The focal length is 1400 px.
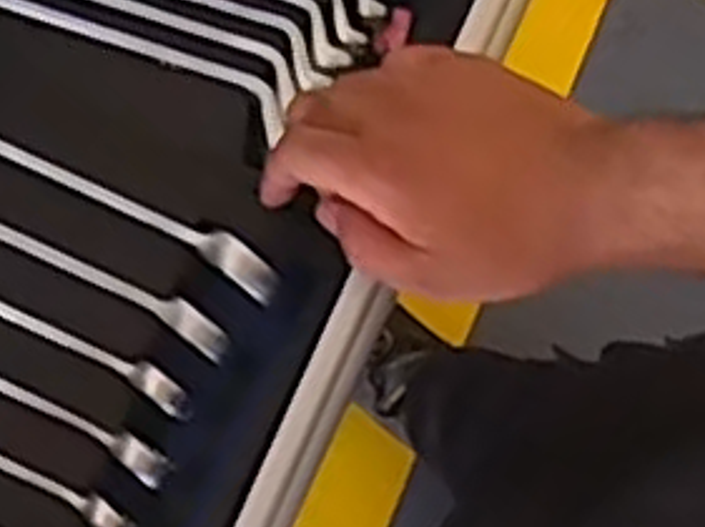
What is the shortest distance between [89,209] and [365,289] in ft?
0.417

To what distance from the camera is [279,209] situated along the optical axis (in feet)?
1.957

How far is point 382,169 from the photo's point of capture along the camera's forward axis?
0.533m

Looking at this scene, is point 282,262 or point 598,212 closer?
point 598,212

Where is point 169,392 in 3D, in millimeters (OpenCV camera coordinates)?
(-77, 54, 588)

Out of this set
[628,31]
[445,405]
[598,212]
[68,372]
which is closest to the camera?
[598,212]

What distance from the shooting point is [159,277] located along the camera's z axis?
1.948 feet

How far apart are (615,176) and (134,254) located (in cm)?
20.7

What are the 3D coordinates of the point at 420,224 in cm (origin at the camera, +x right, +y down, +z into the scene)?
(2.5, -1.5, 53.0)

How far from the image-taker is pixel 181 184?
0.603 m

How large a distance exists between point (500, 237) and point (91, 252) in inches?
7.13

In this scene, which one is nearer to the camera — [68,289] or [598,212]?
[598,212]

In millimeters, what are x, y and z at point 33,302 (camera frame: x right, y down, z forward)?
(-137, 17, 595)

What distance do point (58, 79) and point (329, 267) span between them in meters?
0.147

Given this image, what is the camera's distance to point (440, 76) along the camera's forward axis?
1.842ft

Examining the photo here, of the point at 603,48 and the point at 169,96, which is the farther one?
the point at 603,48

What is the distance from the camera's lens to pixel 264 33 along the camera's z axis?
616mm

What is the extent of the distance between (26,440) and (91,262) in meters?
0.080

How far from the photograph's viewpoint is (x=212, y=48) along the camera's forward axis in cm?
61.4

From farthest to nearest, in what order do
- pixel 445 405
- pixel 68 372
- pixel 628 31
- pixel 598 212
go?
pixel 628 31, pixel 445 405, pixel 68 372, pixel 598 212

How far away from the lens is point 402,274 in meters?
0.550

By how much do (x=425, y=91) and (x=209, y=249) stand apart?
11.5cm

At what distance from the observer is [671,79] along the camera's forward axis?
1.530m
